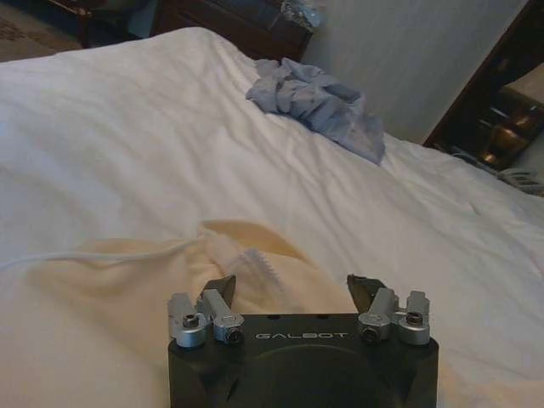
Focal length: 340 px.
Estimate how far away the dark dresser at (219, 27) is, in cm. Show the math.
Real size ≈ 119.3 cm
Edge pixels: (154, 25), (309, 30)
Apparent size = √((309 - 154)² + (30 - 25)²) = 155 px
Depth = focal length × real size / apparent size = 340 × 119.3 / 155 = 261.7 cm
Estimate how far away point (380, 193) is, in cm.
66.5
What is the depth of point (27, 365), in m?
0.161
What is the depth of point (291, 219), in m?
0.428
